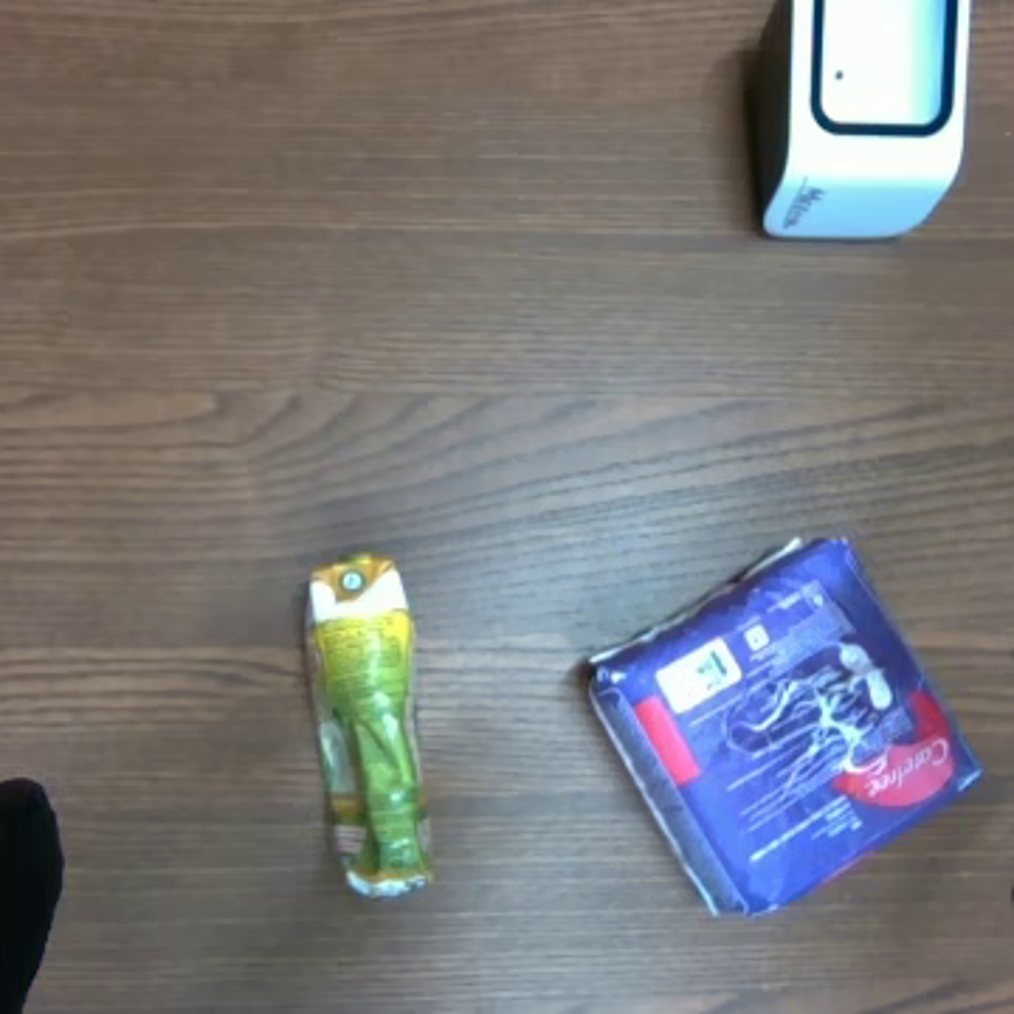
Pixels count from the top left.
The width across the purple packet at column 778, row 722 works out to 13.0 cm.
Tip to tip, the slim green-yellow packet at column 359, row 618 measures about 13.5 cm.
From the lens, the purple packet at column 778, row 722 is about 38.4 cm away.
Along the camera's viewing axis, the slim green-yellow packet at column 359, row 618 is 37.8 cm out.
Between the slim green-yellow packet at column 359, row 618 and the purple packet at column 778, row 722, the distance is 18.1 cm.
